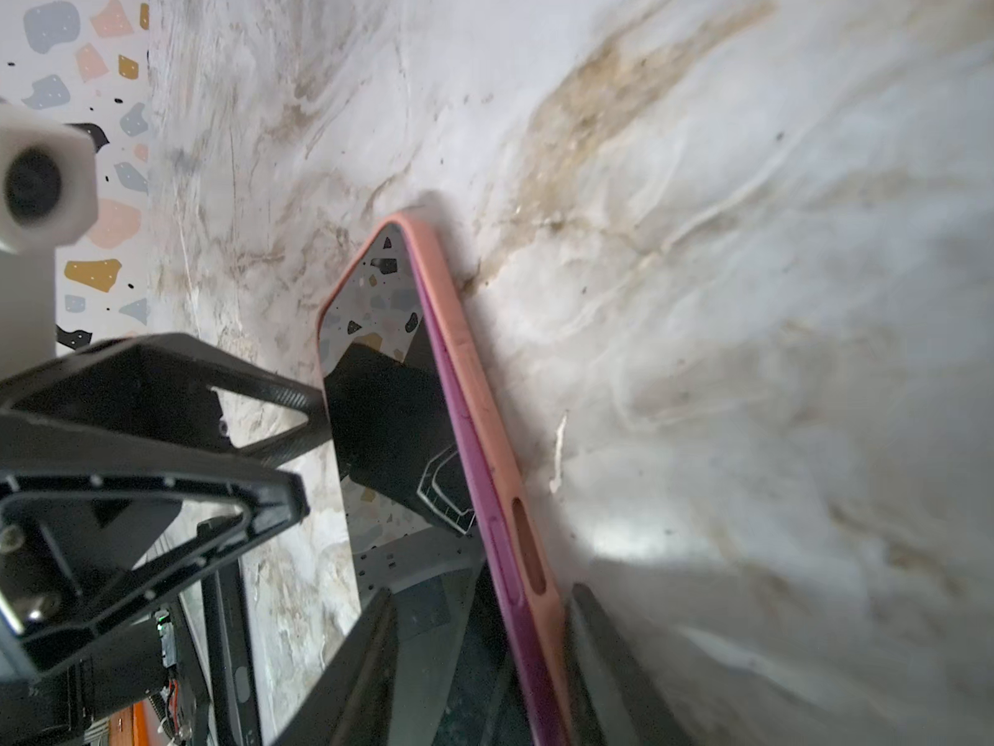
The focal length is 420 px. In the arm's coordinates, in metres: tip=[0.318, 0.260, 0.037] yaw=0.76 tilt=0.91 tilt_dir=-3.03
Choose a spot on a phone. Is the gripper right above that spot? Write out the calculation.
Phone: pixel (421, 441)
Going straight down, the gripper lands at: (493, 600)
Gap right in the picture ≈ -0.028 m
Gap up in the picture ≈ 0.032 m
Picture right, in the arm's axes = (cos(yaw), sin(yaw)) = (cos(0.76), sin(0.76)) = (0.725, 0.689)
Picture up, in the arm's axes = (-sin(yaw), cos(yaw)) = (-0.689, 0.725)
Move = gap right × picture right + gap up × picture up = -0.028 × (0.725, 0.689) + 0.032 × (-0.689, 0.725) = (-0.042, 0.004) m
Goal = tip + move = (0.318, 0.260) + (-0.042, 0.004) = (0.276, 0.264) m
Length of the move = √((-0.042)² + 0.004²) = 0.042 m
Lined up (within 0.02 m)? 0.042 ≥ 0.02, so no
